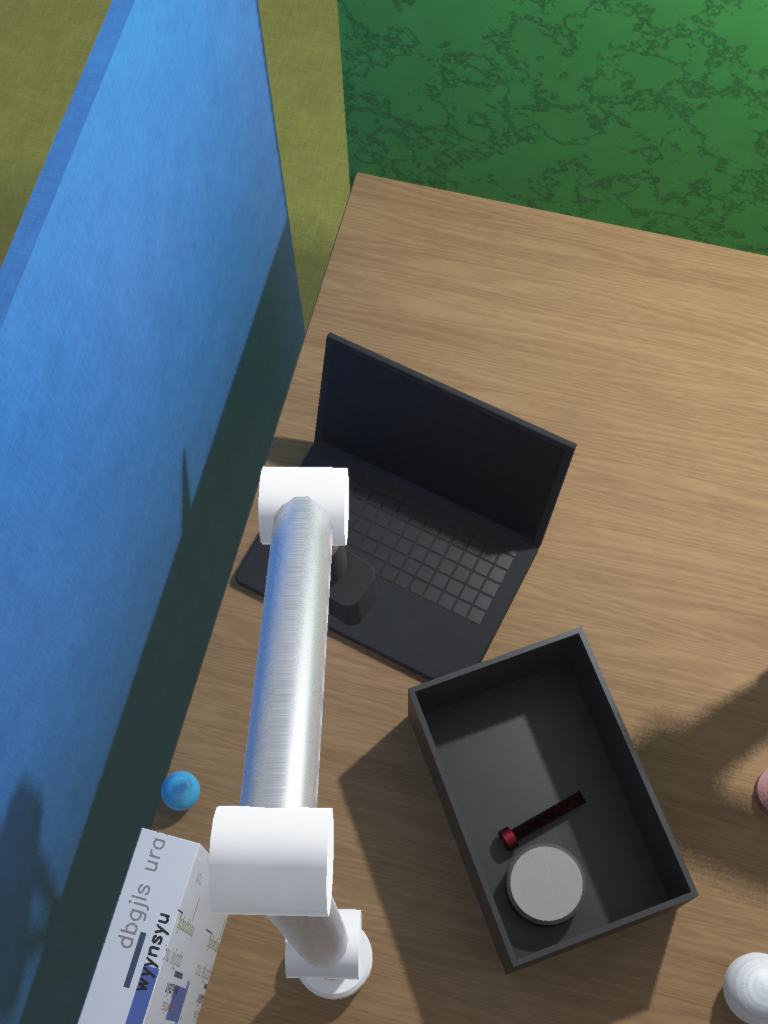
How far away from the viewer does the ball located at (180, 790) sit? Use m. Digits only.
1.51
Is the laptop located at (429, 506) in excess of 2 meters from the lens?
No.
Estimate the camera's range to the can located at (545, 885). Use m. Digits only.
1.47
